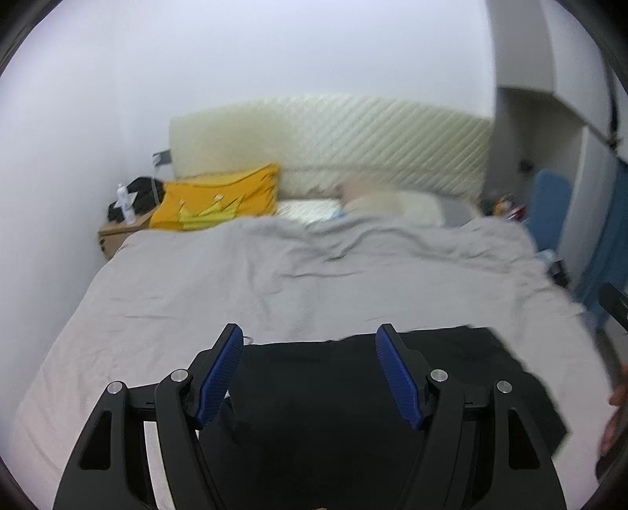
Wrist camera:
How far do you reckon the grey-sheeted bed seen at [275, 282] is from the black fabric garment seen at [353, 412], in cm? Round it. 42 centimeters or so.
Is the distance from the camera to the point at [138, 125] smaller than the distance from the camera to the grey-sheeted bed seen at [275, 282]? No.
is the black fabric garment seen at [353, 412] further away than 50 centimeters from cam No.
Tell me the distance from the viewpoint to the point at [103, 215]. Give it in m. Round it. Around 1.03 meters.
